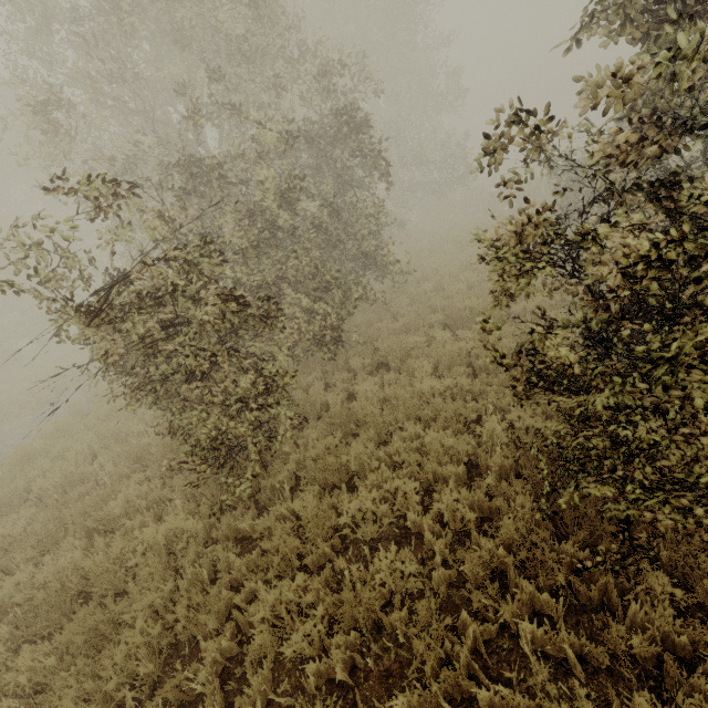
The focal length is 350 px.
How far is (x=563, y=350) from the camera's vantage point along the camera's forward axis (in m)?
2.01

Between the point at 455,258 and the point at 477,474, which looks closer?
the point at 477,474

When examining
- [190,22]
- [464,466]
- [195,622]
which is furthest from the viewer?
[190,22]

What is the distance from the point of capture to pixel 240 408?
192 inches

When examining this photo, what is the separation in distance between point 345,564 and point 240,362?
8.79ft

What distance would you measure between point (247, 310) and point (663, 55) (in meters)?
4.19

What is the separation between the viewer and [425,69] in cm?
2269

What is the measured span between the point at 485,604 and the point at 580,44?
5.55m

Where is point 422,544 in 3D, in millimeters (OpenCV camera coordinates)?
(803, 2253, 4180)

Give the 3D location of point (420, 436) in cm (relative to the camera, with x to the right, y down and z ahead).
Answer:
(100, 123, 529)

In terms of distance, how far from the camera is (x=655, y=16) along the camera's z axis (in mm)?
3275

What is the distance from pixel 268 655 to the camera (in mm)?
3496

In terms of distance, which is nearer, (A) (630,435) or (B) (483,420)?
(A) (630,435)

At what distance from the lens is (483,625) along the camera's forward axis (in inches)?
121

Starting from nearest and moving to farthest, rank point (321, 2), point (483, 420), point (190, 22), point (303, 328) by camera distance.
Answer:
point (483, 420)
point (303, 328)
point (190, 22)
point (321, 2)

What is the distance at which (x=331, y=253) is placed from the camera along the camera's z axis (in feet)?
28.3

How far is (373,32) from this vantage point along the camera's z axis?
19.2 m

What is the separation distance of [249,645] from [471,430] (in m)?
4.00

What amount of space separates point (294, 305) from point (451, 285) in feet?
18.4

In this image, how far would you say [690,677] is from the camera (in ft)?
8.07

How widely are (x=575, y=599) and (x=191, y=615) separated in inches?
146

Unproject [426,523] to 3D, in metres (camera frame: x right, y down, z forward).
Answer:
(0.84, 1.96, 4.08)
